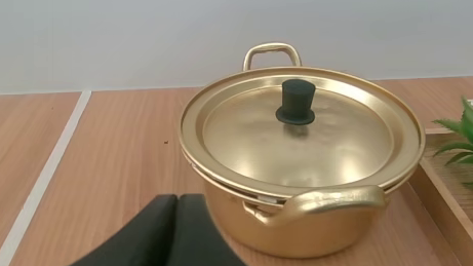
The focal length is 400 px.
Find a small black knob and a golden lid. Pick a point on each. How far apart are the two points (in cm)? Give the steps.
Small black knob: pixel (294, 112), depth ≈ 27.3 cm
Golden lid: pixel (360, 138), depth ≈ 26.7 cm
Difference across the image ≈ 4.6 cm
Depth difference = 27.3 - 26.7 = 0.6 cm
Distance = √(difference across the image² + depth difference²) = √(4.6² + 0.6²) = 4.6 cm
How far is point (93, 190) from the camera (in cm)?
33.8
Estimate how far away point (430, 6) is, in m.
0.447
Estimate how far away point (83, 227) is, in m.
0.302
